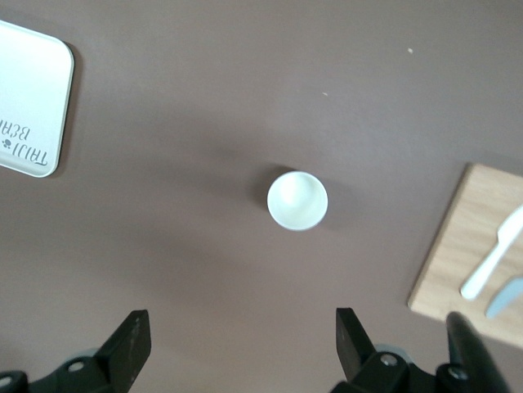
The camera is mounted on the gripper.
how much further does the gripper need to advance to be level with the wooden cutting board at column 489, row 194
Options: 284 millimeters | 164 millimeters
284 millimeters
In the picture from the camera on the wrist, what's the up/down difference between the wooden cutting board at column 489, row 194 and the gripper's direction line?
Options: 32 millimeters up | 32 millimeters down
32 millimeters up
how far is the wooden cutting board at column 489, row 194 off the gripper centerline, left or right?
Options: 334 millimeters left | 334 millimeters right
334 millimeters right
